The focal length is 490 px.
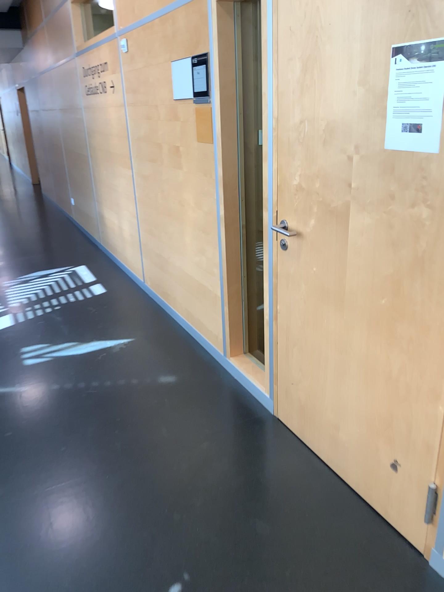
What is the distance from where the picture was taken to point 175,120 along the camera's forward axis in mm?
3041

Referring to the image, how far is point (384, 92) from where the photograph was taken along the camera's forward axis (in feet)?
4.96

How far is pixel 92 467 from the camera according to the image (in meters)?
2.27

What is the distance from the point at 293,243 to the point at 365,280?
1.48 ft

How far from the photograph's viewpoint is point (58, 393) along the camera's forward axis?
2.87 metres

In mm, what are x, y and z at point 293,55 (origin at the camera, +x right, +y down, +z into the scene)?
(273, -877, 1852)

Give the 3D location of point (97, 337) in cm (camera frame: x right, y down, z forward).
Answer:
(-89, 35, 355)

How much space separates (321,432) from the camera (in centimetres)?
222

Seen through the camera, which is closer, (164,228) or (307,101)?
(307,101)

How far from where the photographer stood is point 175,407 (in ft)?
8.85

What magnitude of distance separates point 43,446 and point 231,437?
919mm

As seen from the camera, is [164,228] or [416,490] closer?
[416,490]

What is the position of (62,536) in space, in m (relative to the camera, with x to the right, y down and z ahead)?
(-0.61, 0.95, 1.91)

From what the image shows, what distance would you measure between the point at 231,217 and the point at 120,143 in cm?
200

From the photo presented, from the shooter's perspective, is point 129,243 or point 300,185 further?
point 129,243

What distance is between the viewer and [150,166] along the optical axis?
11.9 feet

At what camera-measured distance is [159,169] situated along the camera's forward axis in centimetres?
346

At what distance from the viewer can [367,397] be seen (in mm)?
1885

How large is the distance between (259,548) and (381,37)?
5.83 feet

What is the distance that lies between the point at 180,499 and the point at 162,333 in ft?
5.42

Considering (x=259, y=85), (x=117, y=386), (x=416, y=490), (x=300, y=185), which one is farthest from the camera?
(x=117, y=386)

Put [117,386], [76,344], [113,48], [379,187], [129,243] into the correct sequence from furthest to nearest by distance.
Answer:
[129,243]
[113,48]
[76,344]
[117,386]
[379,187]

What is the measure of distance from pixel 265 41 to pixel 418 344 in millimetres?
1327
